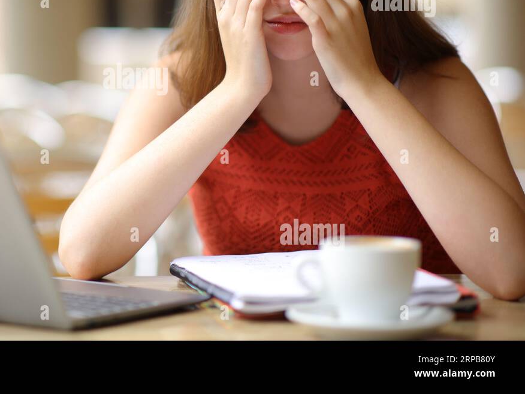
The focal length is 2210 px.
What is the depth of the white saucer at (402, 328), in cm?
186.5
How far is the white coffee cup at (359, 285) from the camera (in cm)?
187.3
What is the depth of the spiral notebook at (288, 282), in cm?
198.3
